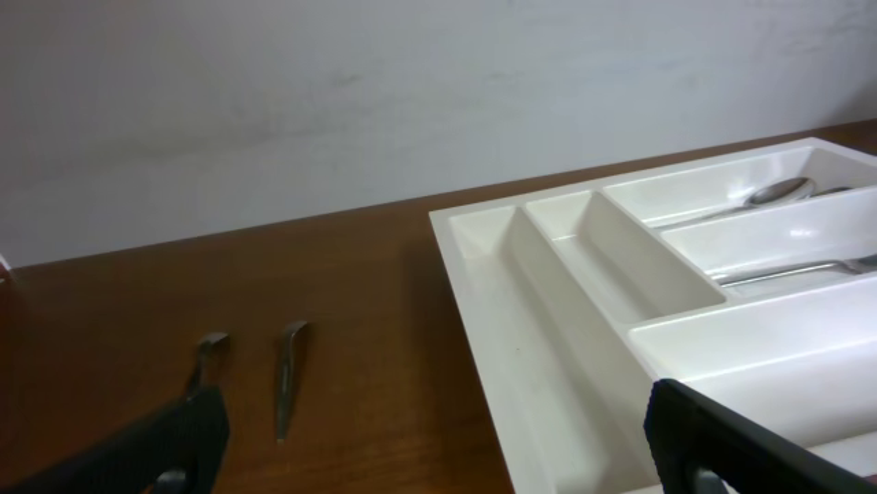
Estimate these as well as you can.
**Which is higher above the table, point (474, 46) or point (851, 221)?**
point (474, 46)

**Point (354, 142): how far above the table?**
0.086 m

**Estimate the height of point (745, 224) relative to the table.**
0.035 m

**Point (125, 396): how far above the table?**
0.000 m

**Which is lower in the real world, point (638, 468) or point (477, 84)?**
point (638, 468)

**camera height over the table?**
0.244 m

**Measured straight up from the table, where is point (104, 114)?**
0.170 m

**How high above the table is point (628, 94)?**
0.084 m

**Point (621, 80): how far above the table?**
0.103 m

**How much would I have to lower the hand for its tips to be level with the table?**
0.167 m

